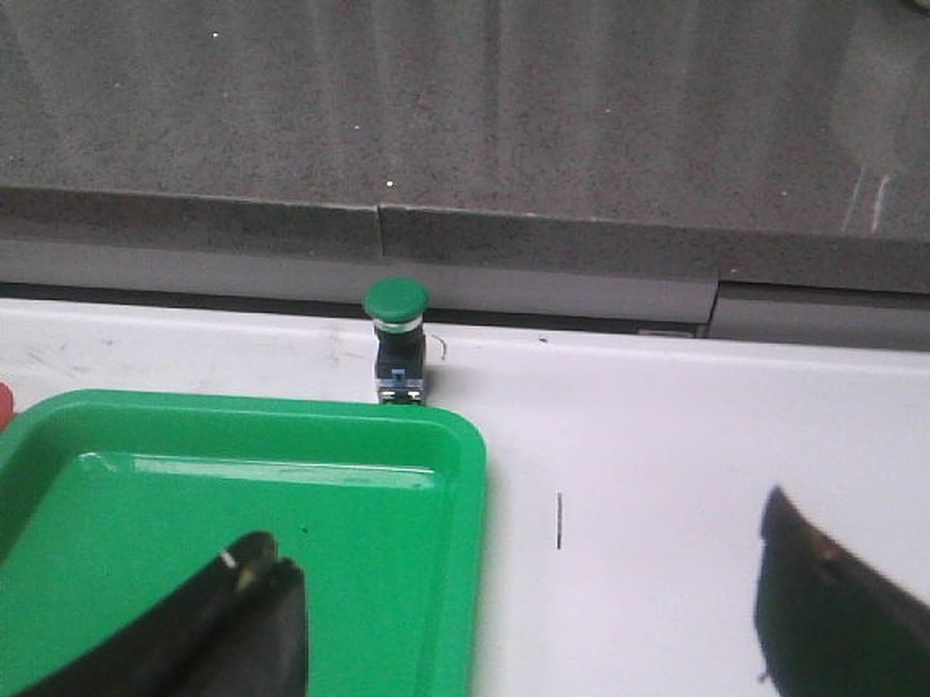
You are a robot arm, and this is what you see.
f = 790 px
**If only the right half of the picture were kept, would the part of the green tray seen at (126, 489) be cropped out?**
Yes.

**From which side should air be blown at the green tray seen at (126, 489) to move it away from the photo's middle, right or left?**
Right.

